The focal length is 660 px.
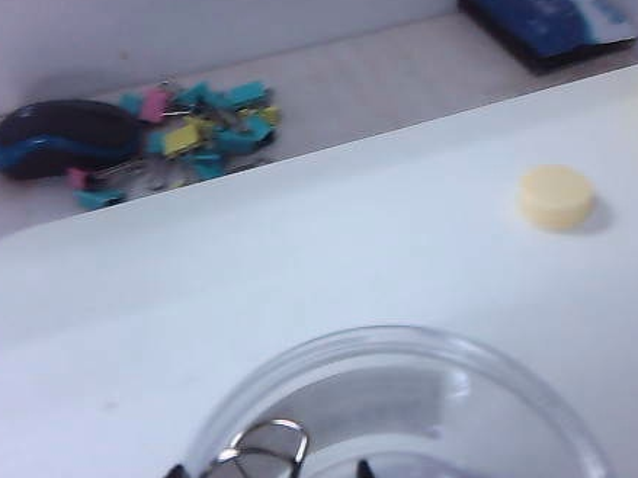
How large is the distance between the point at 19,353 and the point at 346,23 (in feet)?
1.30

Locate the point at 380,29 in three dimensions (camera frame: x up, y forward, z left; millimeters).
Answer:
(184, 576, -54)

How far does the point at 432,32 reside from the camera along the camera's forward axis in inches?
22.33

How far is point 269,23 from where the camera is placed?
21.22 inches

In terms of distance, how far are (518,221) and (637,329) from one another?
0.236ft

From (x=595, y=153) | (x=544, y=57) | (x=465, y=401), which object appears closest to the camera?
(x=465, y=401)

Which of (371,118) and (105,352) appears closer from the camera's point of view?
(105,352)

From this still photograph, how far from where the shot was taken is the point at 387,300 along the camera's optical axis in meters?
0.28

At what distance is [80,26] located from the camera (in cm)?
49.5

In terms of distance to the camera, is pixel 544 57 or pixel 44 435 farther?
pixel 544 57

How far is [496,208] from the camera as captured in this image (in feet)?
1.02

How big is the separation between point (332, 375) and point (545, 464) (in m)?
0.08

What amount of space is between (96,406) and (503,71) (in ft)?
1.29

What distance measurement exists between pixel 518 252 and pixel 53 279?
0.21 m

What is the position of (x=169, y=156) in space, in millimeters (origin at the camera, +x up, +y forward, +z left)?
(56, 449, 101)

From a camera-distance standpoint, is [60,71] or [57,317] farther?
[60,71]

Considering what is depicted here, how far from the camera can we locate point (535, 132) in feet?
1.15

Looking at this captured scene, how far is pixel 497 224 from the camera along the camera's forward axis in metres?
0.30

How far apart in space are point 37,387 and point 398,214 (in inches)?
6.70

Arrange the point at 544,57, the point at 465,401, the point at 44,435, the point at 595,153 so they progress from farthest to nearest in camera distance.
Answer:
the point at 544,57
the point at 595,153
the point at 44,435
the point at 465,401

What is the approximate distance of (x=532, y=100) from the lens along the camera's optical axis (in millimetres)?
373

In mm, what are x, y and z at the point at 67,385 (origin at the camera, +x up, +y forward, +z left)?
(-56, 259, 96)

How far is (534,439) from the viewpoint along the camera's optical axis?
0.22m
